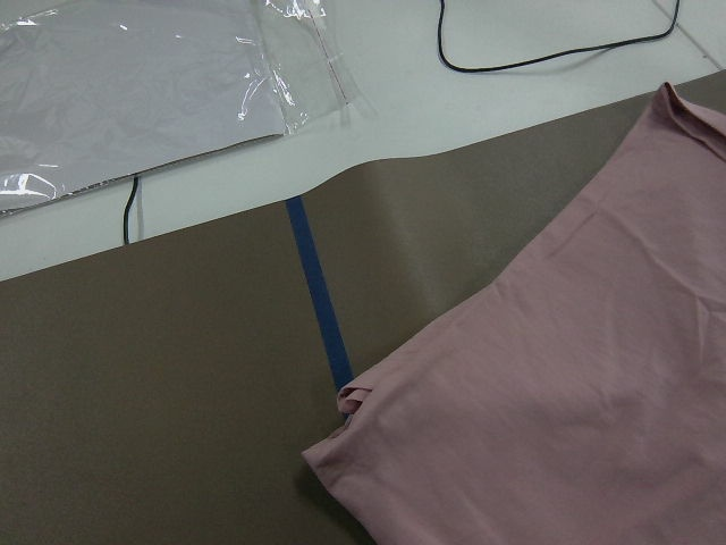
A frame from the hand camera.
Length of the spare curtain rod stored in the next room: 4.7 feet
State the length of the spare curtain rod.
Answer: 4.7 feet
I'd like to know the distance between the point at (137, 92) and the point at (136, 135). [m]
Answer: 0.062
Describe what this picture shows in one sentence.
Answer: A crumpled pink cloth lies on a brown mat with a blue stripe, with a clear plastic package and a thin black cable on the white surface behind it.
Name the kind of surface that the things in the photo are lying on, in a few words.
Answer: White surface with a brown mat
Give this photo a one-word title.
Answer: Fabric
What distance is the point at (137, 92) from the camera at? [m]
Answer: 0.547
